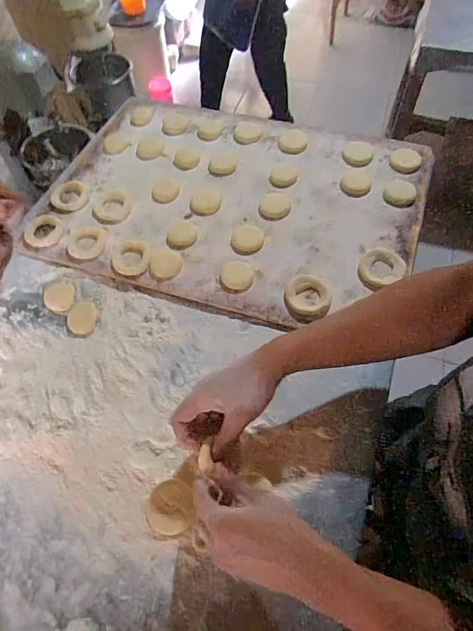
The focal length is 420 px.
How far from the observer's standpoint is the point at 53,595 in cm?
44.3

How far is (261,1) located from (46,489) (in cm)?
222.1

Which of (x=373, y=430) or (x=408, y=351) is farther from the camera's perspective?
(x=373, y=430)

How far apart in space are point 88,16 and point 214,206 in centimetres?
135.1

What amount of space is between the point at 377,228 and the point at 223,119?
0.384m

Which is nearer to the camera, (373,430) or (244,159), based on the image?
(373,430)

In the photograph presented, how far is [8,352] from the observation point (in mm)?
594

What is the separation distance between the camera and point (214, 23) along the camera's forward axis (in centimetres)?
203.0

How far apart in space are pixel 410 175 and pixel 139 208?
47.2 cm

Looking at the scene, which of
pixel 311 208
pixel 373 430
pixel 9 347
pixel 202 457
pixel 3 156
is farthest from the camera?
pixel 3 156

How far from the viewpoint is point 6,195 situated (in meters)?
0.551

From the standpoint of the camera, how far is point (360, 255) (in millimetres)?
640

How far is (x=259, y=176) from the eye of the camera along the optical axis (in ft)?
2.458

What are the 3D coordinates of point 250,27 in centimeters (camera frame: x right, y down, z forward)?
(6.7, -138.0, 202.6)

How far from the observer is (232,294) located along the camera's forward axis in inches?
24.55

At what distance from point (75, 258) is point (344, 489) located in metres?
0.505

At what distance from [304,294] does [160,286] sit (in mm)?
215

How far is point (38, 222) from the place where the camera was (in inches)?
27.62

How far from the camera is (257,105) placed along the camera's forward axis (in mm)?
2566

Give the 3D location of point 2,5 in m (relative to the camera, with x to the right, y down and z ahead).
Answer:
(-0.855, -1.132, 1.545)

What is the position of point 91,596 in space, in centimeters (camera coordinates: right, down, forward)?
(-15.1, 29.4, 44.2)

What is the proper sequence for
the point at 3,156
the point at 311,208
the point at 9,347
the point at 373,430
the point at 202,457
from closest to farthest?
1. the point at 202,457
2. the point at 373,430
3. the point at 9,347
4. the point at 311,208
5. the point at 3,156

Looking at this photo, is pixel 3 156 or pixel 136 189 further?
pixel 3 156
